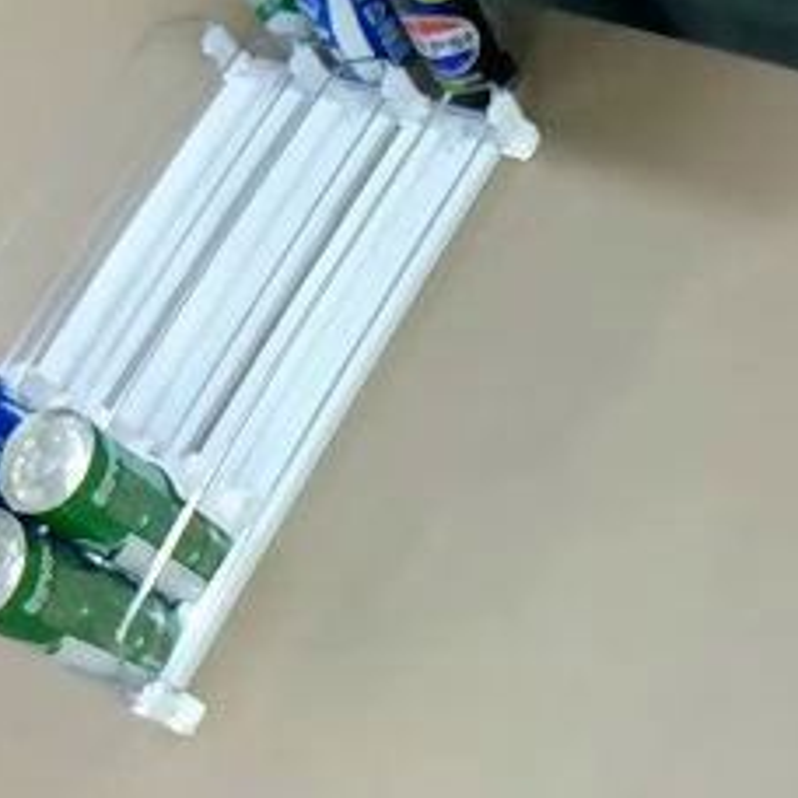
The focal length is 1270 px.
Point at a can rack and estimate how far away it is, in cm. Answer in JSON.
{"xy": [236, 299], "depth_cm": 72.0}
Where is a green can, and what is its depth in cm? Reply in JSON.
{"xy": [8, 579], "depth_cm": 52.8}
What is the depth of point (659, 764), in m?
0.549
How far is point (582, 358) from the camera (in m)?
0.636
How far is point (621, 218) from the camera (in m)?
0.658
